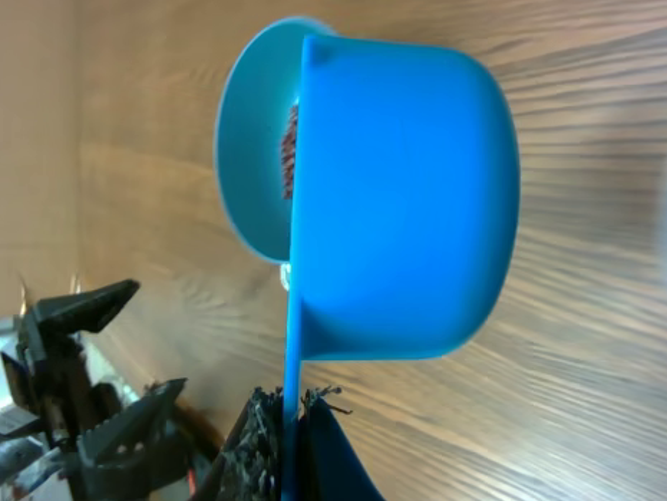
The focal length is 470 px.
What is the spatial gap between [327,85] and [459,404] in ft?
1.040

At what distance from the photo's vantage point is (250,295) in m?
0.541

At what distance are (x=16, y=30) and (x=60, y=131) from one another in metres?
0.208

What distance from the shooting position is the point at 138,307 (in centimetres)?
78.0

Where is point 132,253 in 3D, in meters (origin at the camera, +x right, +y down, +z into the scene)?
(-0.349, 0.005, 0.782)

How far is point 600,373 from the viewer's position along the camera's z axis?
0.289m

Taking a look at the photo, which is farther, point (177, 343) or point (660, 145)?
point (177, 343)

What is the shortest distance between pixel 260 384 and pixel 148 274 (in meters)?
0.323

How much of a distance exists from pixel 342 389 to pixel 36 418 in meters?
0.254

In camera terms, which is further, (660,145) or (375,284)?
(660,145)

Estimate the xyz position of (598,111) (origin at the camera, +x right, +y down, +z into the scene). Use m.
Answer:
(0.155, -0.082, 0.283)

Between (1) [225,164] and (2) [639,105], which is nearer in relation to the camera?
(2) [639,105]

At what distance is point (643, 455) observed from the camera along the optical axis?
27.7cm

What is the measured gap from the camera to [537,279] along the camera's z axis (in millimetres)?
312

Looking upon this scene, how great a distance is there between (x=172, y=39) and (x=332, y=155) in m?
0.665

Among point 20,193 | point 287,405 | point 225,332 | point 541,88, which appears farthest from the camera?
point 20,193

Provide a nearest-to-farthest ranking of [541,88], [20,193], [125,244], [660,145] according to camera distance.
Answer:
[660,145]
[541,88]
[125,244]
[20,193]

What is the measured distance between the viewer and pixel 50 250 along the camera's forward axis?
39.80 inches

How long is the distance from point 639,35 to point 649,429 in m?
0.221

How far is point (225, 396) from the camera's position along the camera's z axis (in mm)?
592

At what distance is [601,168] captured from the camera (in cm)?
28.4

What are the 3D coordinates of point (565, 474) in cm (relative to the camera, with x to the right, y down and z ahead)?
(14.8, 14.3, 30.6)

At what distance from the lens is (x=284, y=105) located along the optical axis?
393 millimetres
